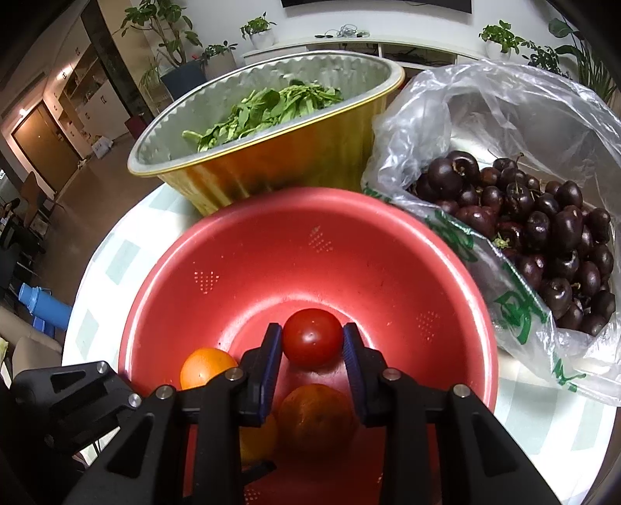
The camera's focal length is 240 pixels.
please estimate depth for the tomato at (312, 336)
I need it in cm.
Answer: ~12.0 centimetres
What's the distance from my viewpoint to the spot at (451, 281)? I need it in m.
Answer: ~0.092 metres
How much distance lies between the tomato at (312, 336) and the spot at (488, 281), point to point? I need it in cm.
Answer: ~9.3 centimetres
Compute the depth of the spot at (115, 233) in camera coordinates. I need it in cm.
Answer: ~25.8 centimetres
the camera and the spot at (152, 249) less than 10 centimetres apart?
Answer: No
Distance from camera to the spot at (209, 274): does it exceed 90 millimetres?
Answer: Yes
